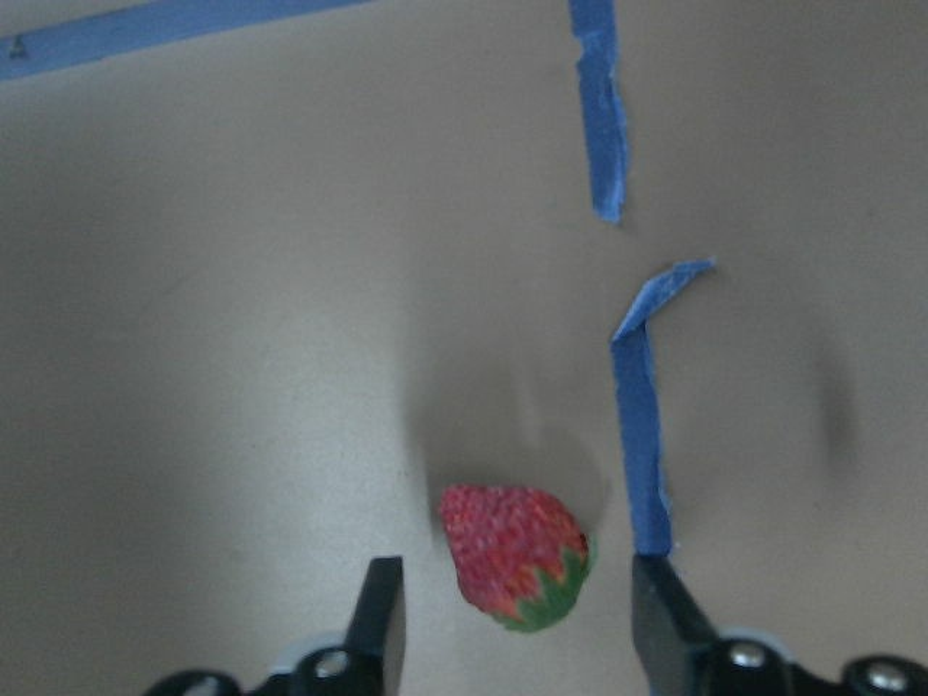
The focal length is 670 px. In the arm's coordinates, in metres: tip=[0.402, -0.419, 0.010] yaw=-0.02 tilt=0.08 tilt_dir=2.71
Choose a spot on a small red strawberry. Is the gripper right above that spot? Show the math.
Small red strawberry: pixel (519, 550)
Going straight down, the gripper lands at: (517, 592)
Error right in the picture ≈ 0.001 m
Error up in the picture ≈ 0.013 m
Picture right, in the arm's axes = (cos(yaw), sin(yaw)) = (cos(-0.02), sin(-0.02)) = (1.000, -0.020)
Picture up, in the arm's axes = (-sin(yaw), cos(yaw)) = (0.020, 1.000)
Move = error right × picture right + error up × picture up = 0.001 × (1.000, -0.020) + 0.013 × (0.020, 1.000) = (0.001, 0.013) m
New position = tip + move = (0.402, -0.419) + (0.001, 0.013) = (0.403, -0.406) m
Distance to move = √(0.001² + 0.013²) = 0.013 m
Lined up (within 0.02 m)? 0.013 < 0.02, so yes
